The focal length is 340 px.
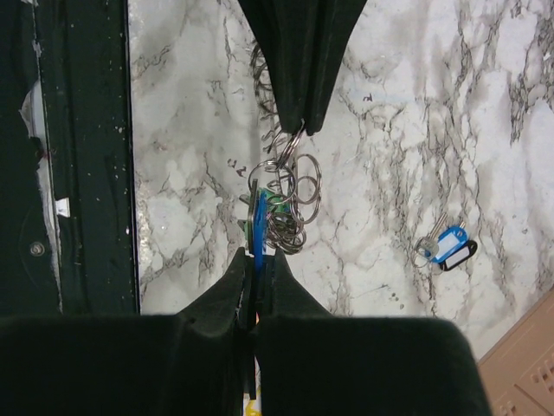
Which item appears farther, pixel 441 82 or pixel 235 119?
pixel 441 82

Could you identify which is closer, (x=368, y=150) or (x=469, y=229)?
(x=368, y=150)

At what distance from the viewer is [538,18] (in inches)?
12.94

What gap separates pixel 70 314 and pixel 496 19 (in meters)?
0.486

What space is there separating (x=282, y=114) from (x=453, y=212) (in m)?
0.299

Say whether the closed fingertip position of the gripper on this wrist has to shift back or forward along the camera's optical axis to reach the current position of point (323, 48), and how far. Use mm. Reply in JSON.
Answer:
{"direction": "back", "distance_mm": 47}

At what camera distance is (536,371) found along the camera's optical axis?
362 millimetres

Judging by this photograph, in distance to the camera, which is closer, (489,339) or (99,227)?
(99,227)

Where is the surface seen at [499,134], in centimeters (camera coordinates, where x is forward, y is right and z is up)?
(34.9, 22.8, 7.9)

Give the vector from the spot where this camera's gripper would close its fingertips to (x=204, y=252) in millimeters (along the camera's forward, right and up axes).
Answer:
(170, -65, -20)

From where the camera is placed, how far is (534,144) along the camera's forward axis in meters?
0.359

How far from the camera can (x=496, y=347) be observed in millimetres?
408

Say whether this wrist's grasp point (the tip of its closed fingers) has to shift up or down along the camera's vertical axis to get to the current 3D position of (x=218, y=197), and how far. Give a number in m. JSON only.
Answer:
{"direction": "up", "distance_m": 0.032}

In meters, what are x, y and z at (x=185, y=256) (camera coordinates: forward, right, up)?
(0.317, -0.088, -0.043)

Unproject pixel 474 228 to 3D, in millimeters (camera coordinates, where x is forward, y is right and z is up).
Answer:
(369, 214, -20)

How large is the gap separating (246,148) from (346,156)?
9.6 cm

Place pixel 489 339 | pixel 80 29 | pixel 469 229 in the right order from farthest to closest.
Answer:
pixel 489 339
pixel 469 229
pixel 80 29

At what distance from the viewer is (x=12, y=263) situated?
0.287 metres

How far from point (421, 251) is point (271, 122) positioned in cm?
20.9

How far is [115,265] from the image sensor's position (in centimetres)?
30.7

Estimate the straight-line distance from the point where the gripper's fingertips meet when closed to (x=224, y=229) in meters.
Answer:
0.175

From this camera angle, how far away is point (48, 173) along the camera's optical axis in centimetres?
27.7

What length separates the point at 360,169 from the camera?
12.96 inches

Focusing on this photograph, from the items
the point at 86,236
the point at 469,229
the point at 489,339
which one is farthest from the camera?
the point at 489,339

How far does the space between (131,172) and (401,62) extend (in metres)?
0.264

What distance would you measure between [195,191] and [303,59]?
8.64 inches

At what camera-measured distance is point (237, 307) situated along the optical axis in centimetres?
8.2
